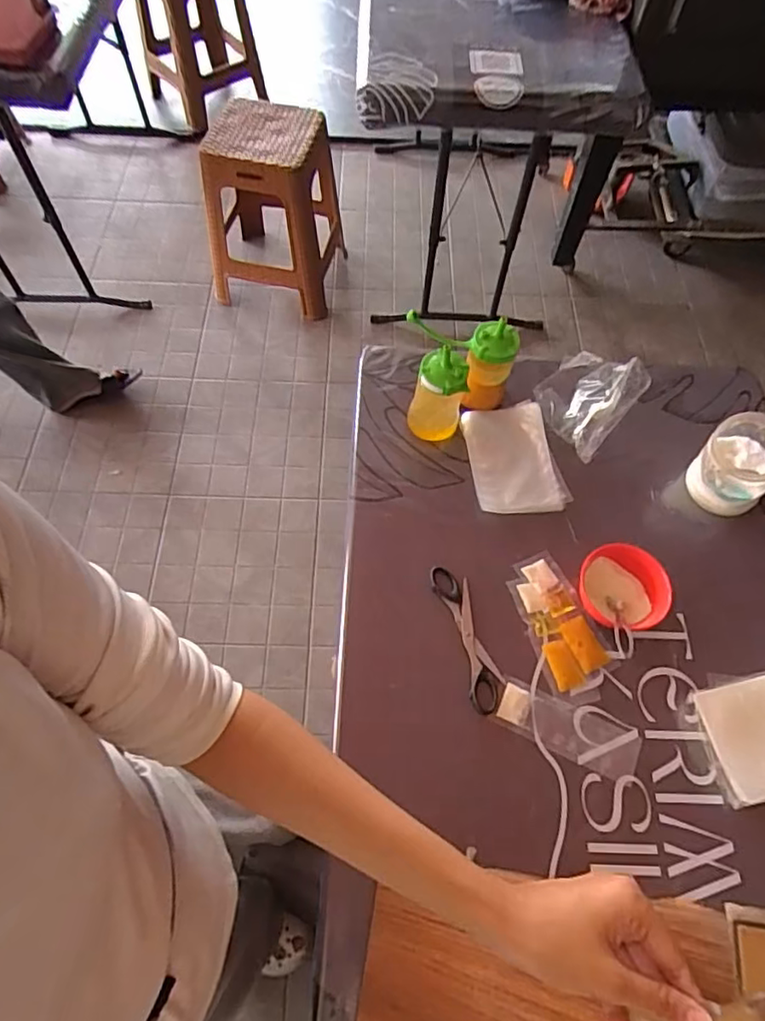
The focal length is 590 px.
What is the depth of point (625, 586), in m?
0.663
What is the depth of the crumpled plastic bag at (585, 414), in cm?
83.7
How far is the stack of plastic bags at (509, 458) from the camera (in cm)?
79.0
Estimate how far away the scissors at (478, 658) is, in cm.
68.4
